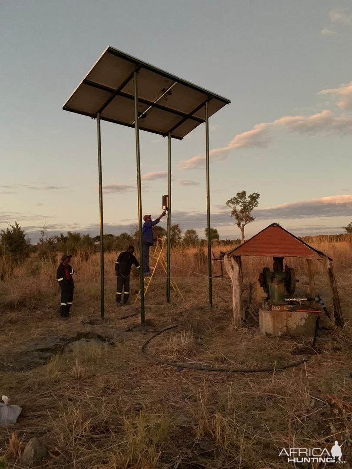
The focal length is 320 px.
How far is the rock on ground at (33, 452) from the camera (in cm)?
252.9
